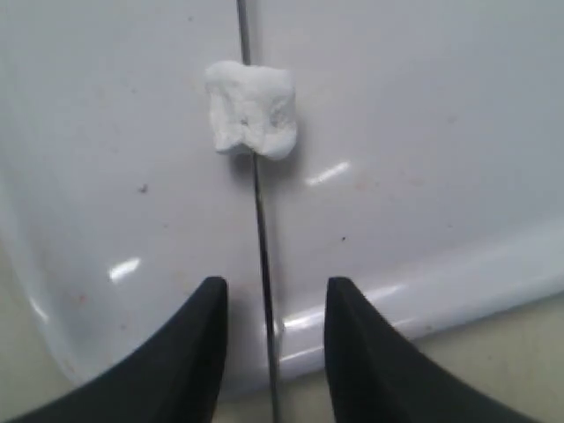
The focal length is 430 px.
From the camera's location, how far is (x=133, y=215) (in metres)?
0.130

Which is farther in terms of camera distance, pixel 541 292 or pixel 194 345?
pixel 541 292

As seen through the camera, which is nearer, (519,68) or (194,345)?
(194,345)

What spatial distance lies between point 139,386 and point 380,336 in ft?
0.150

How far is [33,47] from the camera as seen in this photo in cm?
12.2

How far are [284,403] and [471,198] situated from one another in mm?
89

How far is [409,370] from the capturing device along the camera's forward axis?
7.5cm

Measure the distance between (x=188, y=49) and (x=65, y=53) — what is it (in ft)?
0.111

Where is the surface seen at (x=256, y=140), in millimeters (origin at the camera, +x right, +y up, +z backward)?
(-7, 14, -118)

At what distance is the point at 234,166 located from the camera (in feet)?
0.425

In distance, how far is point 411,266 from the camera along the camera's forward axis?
0.137 m

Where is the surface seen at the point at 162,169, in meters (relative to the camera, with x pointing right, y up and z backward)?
(-0.035, 0.007, -0.128)

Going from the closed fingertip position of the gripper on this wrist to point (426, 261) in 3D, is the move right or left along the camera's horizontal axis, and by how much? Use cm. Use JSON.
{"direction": "right", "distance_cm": 4.7}

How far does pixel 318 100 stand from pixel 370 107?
16 mm

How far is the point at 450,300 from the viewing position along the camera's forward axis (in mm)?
134

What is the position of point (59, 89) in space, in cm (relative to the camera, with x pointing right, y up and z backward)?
(-6.2, 2.9, -12.4)

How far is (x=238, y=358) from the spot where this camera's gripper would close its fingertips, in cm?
2.9

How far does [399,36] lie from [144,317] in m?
0.114

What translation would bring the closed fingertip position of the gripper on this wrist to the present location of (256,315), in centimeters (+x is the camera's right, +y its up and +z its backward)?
(-0.7, -0.7, -1.6)

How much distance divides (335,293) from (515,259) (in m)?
0.067

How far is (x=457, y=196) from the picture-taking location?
0.443 feet

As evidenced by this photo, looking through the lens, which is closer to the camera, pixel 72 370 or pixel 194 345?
pixel 194 345

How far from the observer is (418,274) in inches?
5.40

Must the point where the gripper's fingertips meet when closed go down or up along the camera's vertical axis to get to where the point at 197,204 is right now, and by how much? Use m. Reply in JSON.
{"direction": "up", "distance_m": 0.028}

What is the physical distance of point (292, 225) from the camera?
0.436 feet
